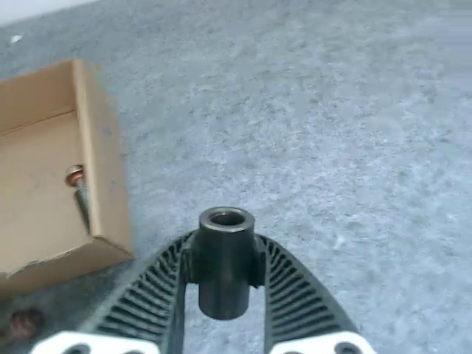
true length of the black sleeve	0.04 m
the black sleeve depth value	0.11 m
